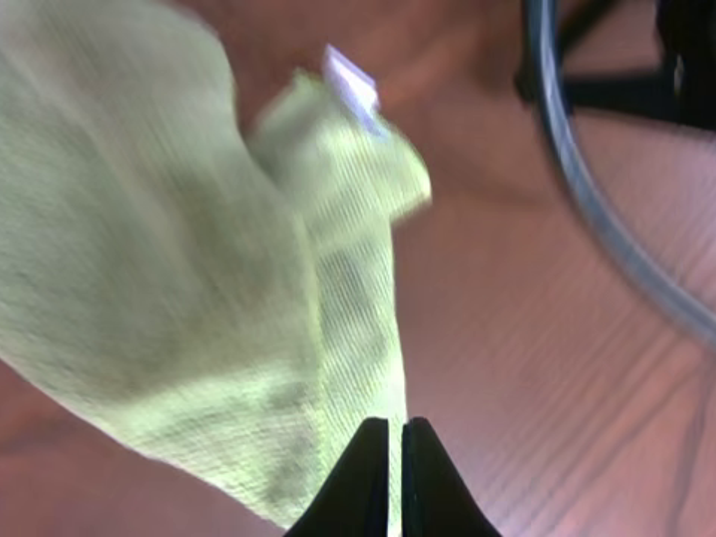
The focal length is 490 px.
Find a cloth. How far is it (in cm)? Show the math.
Pixel: (154, 254)
Edge pixels: (59, 400), (230, 72)
Span in pixels = sqrt((230 - 59)^2 + (400 - 72)^2) = 370 px
True span ≈ 14.1 cm
Depth = focal length * true span / span in pixels = 490 * 14.1 / 370 = 18.7 cm
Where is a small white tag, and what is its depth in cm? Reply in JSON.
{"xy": [349, 81], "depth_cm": 21.0}
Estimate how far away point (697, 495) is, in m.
0.21
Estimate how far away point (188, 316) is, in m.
0.18
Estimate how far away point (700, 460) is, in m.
0.22
